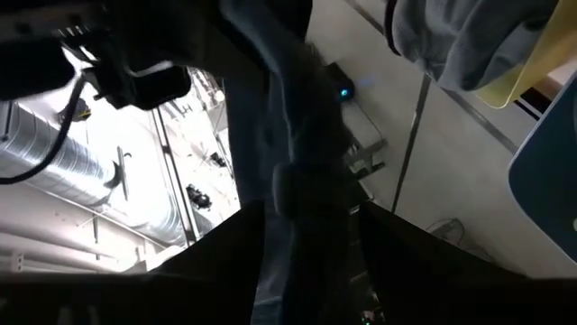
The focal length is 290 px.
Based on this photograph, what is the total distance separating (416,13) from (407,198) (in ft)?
12.114

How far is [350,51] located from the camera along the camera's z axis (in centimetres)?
311.4

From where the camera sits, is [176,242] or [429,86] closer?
[429,86]

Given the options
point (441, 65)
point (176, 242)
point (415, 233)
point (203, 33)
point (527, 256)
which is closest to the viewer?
point (415, 233)

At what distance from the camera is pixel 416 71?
2.165m

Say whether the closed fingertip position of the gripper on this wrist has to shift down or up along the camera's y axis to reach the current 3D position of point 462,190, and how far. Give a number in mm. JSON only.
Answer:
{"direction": "down", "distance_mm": 186}

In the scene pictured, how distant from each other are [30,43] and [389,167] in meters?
3.918

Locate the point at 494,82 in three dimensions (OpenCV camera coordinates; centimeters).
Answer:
(21.3, -8.6, 30.1)

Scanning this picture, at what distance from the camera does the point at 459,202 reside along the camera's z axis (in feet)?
8.303

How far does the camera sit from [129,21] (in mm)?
138

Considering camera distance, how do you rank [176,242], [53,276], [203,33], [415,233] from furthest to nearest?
[176,242] → [203,33] → [415,233] → [53,276]

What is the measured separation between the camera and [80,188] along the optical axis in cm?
216.8

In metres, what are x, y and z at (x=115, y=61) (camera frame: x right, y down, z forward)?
(-0.109, -0.065, 0.181)

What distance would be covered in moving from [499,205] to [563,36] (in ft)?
7.206

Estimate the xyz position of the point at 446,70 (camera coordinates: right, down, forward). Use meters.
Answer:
(0.167, -0.101, 0.309)

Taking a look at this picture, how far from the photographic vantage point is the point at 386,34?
509 millimetres

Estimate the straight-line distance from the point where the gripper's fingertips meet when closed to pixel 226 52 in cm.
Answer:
8.5

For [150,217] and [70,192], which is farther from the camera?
[150,217]

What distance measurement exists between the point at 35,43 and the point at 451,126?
2368 mm

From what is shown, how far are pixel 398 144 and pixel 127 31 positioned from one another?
327.0cm

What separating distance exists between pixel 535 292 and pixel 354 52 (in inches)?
129.65

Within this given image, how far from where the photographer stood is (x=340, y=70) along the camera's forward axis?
371.4 centimetres

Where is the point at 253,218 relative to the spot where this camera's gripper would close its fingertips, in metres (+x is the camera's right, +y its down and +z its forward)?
(-0.021, -0.003, -0.024)

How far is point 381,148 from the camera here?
3699 mm

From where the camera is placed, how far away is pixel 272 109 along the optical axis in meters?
0.139

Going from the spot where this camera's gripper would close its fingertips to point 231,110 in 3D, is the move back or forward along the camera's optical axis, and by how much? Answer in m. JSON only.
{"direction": "forward", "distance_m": 0.046}

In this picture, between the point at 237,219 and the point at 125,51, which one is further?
the point at 125,51
